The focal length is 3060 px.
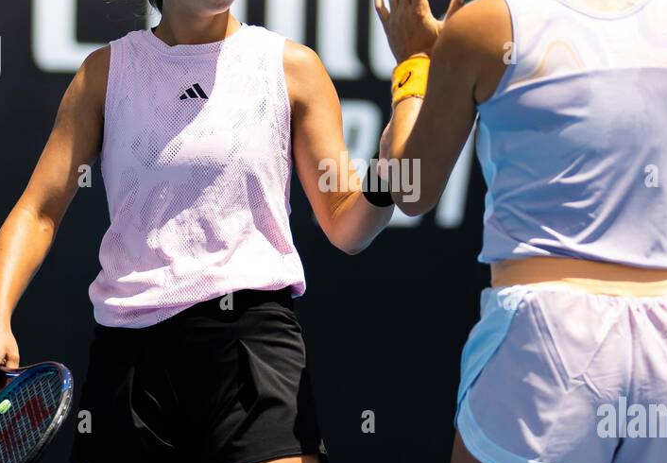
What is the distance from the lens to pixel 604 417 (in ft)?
15.4

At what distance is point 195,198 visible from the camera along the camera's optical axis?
5.55m

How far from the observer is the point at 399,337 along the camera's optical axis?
930cm

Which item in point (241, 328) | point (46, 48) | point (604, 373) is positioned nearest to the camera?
point (604, 373)

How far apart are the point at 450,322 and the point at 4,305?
12.5 feet

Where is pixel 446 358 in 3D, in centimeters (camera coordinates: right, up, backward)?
(34, -39, -930)

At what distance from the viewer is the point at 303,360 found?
5.70 m

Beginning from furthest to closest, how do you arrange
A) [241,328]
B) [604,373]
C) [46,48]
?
[46,48]
[241,328]
[604,373]

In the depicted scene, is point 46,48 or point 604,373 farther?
point 46,48

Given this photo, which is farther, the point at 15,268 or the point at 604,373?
the point at 15,268

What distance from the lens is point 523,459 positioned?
4.72 meters

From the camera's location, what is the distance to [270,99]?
18.8 ft

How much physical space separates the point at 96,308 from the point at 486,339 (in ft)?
3.40

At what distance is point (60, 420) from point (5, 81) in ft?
13.0

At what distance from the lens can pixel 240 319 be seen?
5538 mm

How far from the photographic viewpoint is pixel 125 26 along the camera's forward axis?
29.9 ft

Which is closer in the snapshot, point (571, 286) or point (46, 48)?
point (571, 286)

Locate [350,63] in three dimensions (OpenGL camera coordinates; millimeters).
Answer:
(50, 504, -9209)

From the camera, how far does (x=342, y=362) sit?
929cm

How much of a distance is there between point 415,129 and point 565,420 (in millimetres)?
581

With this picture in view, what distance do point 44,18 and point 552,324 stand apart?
4662 millimetres

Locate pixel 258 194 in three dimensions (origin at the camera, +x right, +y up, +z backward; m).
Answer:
(-0.14, 0.07, -5.60)

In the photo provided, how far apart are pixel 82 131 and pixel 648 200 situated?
4.65 ft
